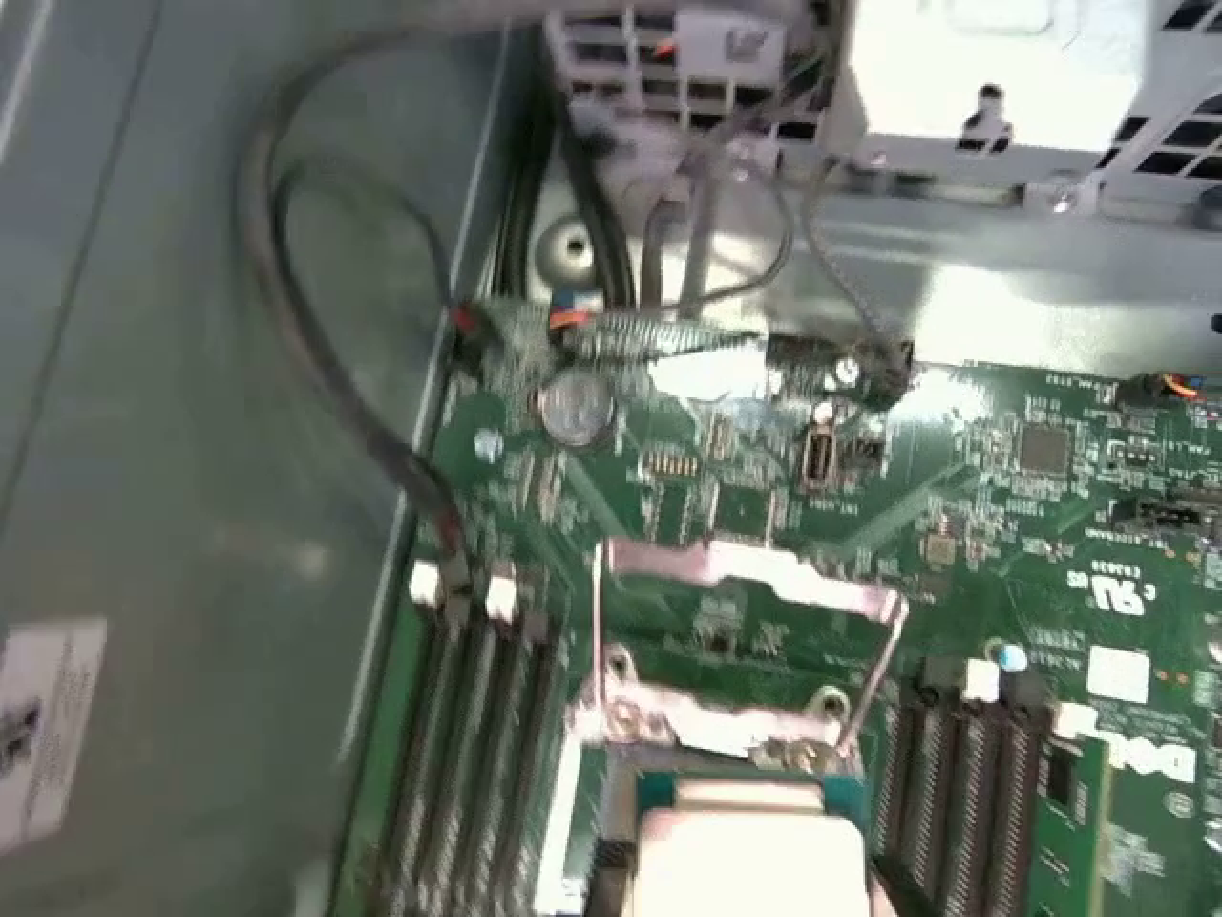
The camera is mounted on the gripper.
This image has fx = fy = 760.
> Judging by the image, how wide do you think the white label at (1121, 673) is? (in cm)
1.5
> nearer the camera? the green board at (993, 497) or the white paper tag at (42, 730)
white paper tag
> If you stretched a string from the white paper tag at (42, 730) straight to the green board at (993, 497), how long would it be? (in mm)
202
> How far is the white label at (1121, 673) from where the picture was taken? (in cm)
18.4
